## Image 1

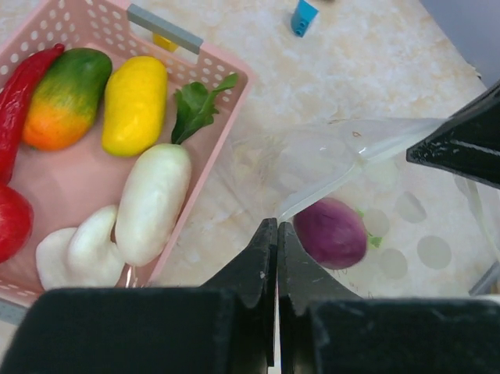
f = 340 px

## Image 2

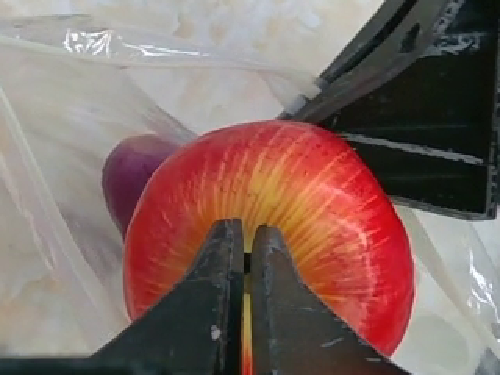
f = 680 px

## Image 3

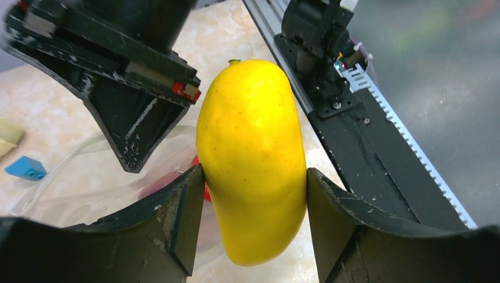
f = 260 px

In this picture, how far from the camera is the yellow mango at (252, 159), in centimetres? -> 12.8 centimetres
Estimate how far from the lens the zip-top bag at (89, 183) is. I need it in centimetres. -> 39.9 centimetres
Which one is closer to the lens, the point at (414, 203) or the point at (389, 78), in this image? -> The point at (414, 203)
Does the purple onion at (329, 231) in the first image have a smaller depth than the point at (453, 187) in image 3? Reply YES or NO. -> YES
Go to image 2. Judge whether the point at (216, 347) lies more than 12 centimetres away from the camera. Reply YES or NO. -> NO
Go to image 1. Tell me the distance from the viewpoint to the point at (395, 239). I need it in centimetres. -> 43.1 centimetres
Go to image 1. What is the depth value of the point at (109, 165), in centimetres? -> 38.2 centimetres
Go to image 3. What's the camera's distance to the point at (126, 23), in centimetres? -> 13.7 centimetres
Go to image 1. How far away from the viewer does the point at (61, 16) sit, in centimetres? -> 35.3 centimetres
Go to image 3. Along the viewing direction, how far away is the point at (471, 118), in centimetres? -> 40.2 centimetres
